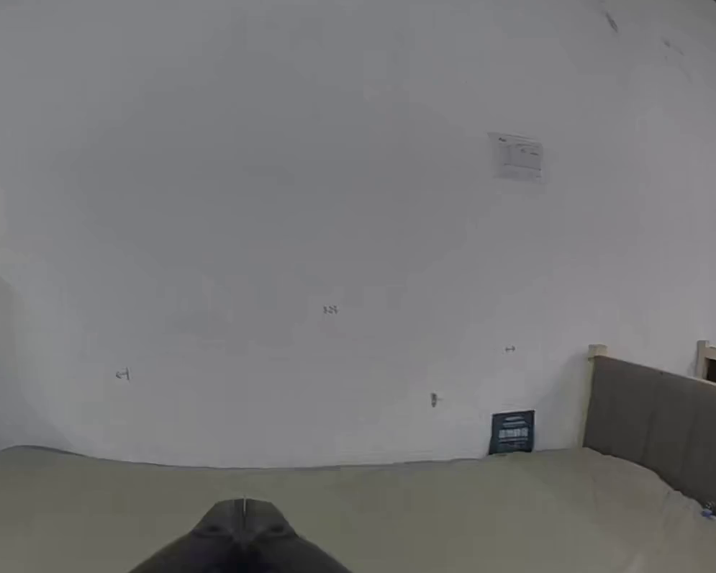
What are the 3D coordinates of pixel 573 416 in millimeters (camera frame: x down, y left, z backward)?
(436, -814, -1349)

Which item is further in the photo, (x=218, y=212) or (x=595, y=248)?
(x=595, y=248)

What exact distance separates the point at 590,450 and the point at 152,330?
1.493 metres

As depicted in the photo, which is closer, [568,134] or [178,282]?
[178,282]

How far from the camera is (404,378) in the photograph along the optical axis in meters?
1.244

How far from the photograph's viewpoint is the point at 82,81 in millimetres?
1075

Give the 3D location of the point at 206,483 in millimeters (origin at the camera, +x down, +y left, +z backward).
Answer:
(521, 381, -935)

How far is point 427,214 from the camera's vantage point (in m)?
1.272

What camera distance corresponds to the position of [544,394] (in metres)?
1.341

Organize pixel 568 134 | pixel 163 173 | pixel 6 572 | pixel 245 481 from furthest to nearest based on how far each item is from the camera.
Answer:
pixel 568 134 > pixel 163 173 > pixel 245 481 > pixel 6 572

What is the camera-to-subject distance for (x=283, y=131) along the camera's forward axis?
1.195 m

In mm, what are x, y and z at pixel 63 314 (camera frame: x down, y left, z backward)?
(69, 918, -1051)

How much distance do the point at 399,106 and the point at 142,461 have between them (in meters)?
1.411

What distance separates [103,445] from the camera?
1.058 m

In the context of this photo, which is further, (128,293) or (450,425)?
(450,425)

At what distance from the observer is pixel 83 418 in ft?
3.440

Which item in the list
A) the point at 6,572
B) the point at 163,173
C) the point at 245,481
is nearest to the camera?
the point at 6,572

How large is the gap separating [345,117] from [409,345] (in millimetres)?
727

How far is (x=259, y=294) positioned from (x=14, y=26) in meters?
1.508

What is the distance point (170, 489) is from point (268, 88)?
121.4 centimetres

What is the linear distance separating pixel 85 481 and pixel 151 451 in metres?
0.280

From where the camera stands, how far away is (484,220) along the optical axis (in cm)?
130.9

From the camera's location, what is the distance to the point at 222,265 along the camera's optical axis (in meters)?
1.152
